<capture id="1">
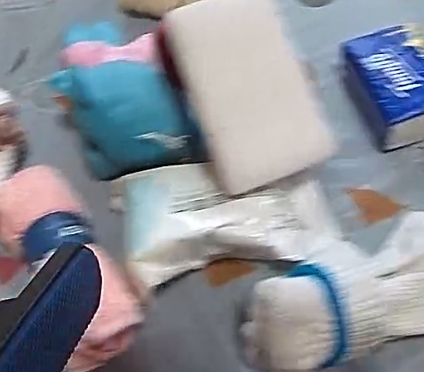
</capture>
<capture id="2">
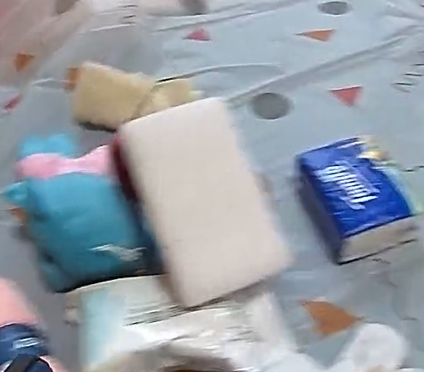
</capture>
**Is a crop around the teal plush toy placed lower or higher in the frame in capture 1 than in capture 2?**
higher

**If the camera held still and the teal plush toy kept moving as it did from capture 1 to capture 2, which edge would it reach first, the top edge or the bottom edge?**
the bottom edge

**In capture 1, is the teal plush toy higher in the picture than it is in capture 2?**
yes

